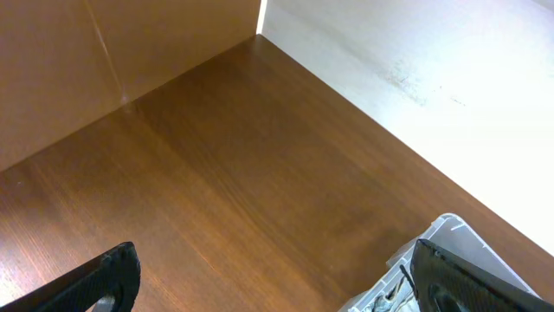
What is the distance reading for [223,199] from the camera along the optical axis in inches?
21.46

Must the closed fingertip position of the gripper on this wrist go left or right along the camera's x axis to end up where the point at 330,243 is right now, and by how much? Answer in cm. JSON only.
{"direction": "right", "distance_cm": 10.0}

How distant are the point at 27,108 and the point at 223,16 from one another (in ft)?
1.426

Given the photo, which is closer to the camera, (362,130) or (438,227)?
(438,227)

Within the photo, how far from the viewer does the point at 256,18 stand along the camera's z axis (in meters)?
0.768

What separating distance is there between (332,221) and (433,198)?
0.844 ft

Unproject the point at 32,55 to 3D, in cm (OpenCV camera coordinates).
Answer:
(-36.8, -15.1, 41.6)

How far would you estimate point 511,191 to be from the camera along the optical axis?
59.5 centimetres

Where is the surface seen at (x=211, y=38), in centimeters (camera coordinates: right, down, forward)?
(-16.3, -28.9, 68.5)

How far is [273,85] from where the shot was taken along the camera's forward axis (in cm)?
72.4

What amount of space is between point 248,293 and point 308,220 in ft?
0.570

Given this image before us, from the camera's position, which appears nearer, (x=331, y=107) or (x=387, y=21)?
(x=387, y=21)

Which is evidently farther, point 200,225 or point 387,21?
point 387,21

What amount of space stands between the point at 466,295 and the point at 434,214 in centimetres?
63.2

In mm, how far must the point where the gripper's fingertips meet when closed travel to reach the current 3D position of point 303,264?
448

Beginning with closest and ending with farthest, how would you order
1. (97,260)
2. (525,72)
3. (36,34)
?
(97,260) → (36,34) → (525,72)

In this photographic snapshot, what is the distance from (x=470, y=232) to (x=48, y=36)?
28.30 inches

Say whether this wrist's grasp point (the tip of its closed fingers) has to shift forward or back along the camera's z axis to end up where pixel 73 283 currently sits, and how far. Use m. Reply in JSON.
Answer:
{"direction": "back", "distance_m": 0.029}

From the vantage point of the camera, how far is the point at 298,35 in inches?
29.00

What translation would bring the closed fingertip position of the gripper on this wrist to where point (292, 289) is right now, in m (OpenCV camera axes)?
(0.025, 0.195, 0.391)

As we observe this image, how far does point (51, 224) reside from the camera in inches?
18.45

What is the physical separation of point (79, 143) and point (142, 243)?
247 millimetres

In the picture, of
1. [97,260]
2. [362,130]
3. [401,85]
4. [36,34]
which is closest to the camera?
[97,260]

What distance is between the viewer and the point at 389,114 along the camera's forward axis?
27.12 inches

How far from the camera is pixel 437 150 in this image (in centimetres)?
65.6

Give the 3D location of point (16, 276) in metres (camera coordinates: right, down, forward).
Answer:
(-0.399, 0.182, 0.424)

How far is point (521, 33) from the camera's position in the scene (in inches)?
17.32
